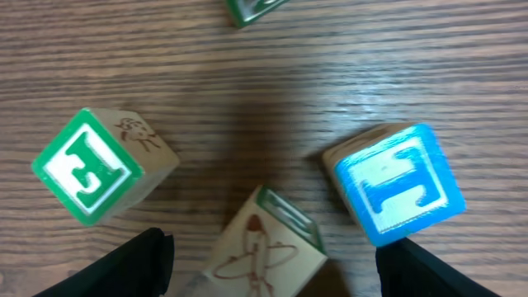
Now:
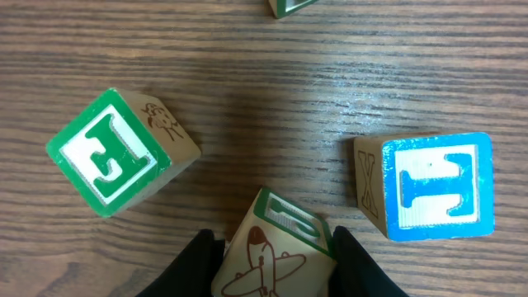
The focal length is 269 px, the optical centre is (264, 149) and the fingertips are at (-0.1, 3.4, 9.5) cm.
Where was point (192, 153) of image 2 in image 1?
[169, 162]
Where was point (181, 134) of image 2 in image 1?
[159, 144]
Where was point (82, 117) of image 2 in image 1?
[61, 136]
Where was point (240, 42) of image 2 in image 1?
[208, 53]
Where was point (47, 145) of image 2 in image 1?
[32, 164]
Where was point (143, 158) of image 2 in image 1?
[118, 170]
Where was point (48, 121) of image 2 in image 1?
[39, 141]
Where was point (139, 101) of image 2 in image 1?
[113, 117]
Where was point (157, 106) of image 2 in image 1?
[134, 119]
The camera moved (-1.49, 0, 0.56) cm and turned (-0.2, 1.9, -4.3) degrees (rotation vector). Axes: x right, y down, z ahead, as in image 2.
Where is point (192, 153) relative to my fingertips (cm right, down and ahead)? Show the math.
Same point in image 1: (169, 162)
Lens distortion: small
With the camera's turn undone = (169, 162) rotated by (0.2, -1.9, 4.3) degrees = (158, 154)
Parallax in x = 158 − 192 = -34 px
Pixels from centre = 158 − 264 = -106 px
Depth = (focal length × move right − pixels from centre × move ahead) / parallax = (269 × (-1.49) − (-106) × 0.56) / (-34) = (-400.81 − (-59.36)) / (-34) = -341.45 / (-34) = 10.0 cm
Right of the camera = (x − centre x) × depth / focal length = (192 − 264) × 10.0 / 269 = -2.7 cm
Down from the camera = (y − centre y) × depth / focal length = (153 − 149) × 10.0 / 269 = 0.1 cm
From the fingertips = (right, down, depth) − fingertips = (-2.7, 0.1, 10.0) − (-0.1, 3.4, 9.5) = (-2.6, -3.3, 0.5) cm
Between the fingers? no
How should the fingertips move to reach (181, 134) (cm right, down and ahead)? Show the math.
Same point in image 1: (159, 144)
Lens distortion: small
With the camera's turn undone = (159, 144) rotated by (0.2, -1.9, 4.3) degrees = (149, 135)
Parallax in x = 149 − 181 = -32 px
Pixels from centre = 149 − 264 = -115 px
Depth = (focal length × move right − pixels from centre × move ahead) / parallax = (269 × (-1.49) − (-115) × 0.56) / (-32) = (-400.81 − (-64.4)) / (-32) = -336.41 / (-32) = 10.5 cm
Right of the camera = (x − centre x) × depth / focal length = (181 − 264) × 10.5 / 269 = -3.2 cm
Down from the camera = (y − centre y) × depth / focal length = (134 − 149) × 10.5 / 269 = -0.6 cm
From the fingertips = (right, down, depth) − fingertips = (-3.2, -0.6, 10.5) − (-0.1, 3.4, 9.5) = (-3.1, -4.0, 1.0) cm
Between the fingers? no
